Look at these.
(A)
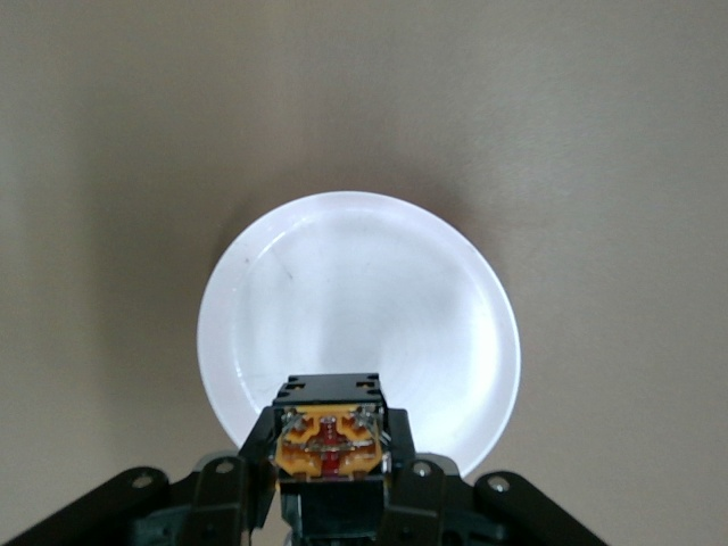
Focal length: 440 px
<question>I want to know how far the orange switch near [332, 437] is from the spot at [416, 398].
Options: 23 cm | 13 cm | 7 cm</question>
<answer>13 cm</answer>
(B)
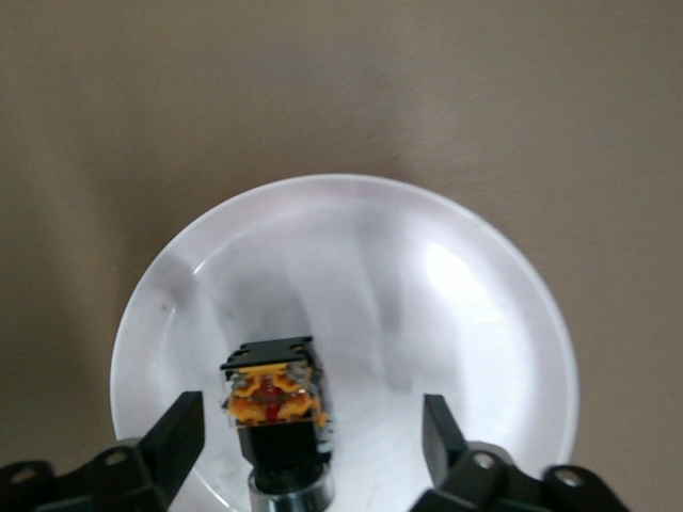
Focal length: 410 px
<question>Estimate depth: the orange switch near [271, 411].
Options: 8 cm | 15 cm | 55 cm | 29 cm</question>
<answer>15 cm</answer>
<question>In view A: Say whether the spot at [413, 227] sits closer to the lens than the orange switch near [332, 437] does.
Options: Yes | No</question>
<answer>No</answer>
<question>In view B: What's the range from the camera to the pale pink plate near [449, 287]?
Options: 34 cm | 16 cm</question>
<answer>16 cm</answer>
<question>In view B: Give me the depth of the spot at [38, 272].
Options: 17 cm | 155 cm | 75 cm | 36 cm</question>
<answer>17 cm</answer>
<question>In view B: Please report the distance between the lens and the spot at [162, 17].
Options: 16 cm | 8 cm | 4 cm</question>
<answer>16 cm</answer>
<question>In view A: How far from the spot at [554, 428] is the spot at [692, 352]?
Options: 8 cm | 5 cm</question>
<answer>8 cm</answer>
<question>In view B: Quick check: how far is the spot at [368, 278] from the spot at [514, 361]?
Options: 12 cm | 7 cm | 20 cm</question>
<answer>7 cm</answer>
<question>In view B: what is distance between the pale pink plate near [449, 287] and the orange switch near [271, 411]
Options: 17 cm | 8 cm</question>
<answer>8 cm</answer>
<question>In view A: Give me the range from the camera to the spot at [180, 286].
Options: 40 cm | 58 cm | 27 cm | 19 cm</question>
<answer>27 cm</answer>
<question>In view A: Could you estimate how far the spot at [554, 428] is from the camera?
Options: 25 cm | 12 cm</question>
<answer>25 cm</answer>
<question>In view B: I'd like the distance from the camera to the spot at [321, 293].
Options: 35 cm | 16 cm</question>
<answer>16 cm</answer>
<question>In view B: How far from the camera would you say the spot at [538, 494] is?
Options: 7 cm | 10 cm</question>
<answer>10 cm</answer>
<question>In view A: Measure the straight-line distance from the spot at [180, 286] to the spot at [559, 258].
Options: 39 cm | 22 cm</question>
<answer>22 cm</answer>
